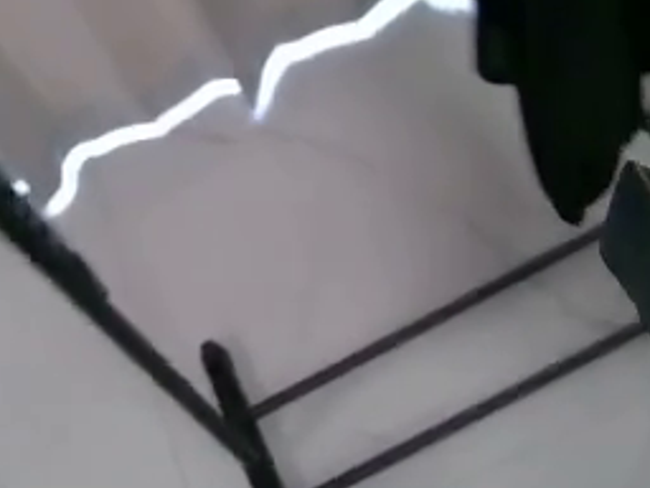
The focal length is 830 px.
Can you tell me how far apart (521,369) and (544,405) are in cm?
5.4

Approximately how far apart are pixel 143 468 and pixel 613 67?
2.625ft

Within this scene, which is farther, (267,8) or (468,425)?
(267,8)

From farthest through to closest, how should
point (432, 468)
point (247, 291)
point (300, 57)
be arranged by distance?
point (300, 57), point (247, 291), point (432, 468)

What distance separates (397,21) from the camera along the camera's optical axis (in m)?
1.505

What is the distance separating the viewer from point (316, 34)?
1534 mm

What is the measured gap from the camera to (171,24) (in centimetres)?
142.8

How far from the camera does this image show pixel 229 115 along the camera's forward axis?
1.474m

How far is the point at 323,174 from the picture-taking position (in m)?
1.352

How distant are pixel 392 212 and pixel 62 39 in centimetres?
62.2

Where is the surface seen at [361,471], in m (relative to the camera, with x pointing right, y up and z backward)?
(0.044, -0.287, -1.068)

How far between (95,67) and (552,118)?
939 millimetres

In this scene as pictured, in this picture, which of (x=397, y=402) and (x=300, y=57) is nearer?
(x=397, y=402)

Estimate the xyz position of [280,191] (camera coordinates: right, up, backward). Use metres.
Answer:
(-0.074, 0.086, -1.351)

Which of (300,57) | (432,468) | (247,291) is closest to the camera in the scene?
(432,468)

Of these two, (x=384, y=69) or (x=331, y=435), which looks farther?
(x=384, y=69)

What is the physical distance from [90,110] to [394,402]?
0.791m

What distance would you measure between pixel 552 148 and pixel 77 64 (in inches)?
36.60

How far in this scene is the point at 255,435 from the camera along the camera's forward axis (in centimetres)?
111.1

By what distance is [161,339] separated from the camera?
125.2 cm

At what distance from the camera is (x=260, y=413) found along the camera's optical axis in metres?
1.143

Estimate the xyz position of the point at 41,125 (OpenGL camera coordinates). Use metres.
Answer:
(-0.517, 0.217, -1.459)

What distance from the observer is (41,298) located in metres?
1.340
